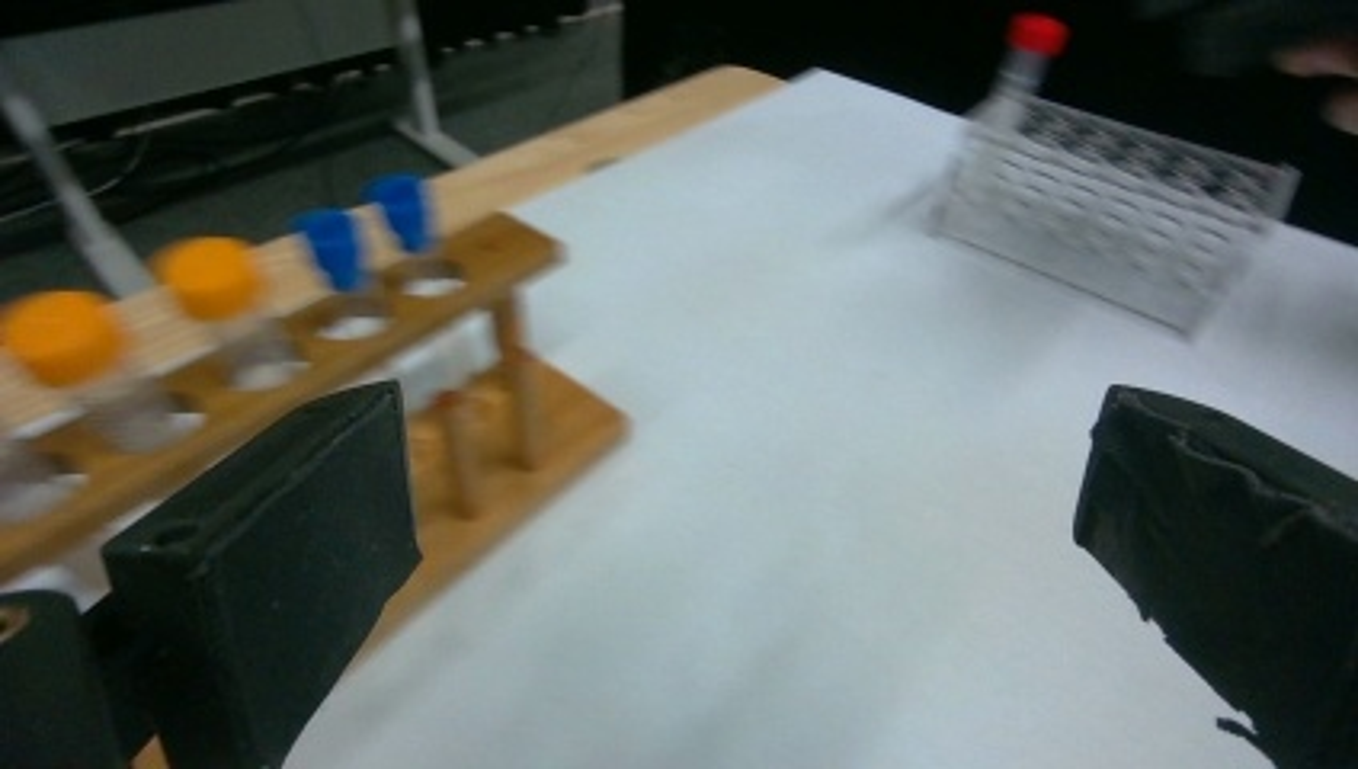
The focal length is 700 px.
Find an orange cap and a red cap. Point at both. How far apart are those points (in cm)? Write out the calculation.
Orange cap: pixel (62, 331), depth ≈ 14.9 cm
Red cap: pixel (1039, 33), depth ≈ 34.7 cm
Gap in the image plane ≈ 35.7 cm
Depth gap = 34.7 − 14.9 = 19.8 cm
Total distance = √(gap in the image plane² + depth gap²) = √(35.7² + 19.8²) = 40.8 cm
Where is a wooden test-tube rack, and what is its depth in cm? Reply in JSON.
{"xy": [517, 430], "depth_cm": 25.4}
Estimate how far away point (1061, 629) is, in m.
0.248
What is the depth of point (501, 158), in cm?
52.0
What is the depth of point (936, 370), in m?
0.345
